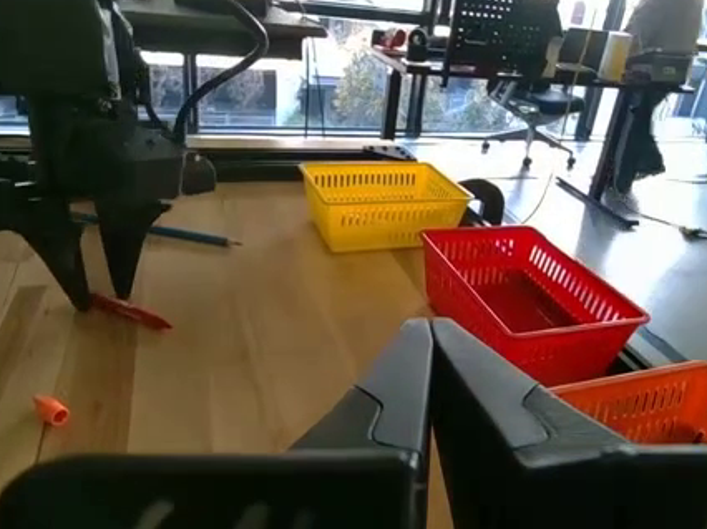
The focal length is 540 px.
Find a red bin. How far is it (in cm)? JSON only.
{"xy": [518, 294], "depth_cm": 47.3}
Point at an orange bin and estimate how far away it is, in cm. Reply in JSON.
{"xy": [681, 403], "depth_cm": 32.0}
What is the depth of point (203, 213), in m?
0.564
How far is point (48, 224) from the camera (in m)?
0.319
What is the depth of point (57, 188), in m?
0.316
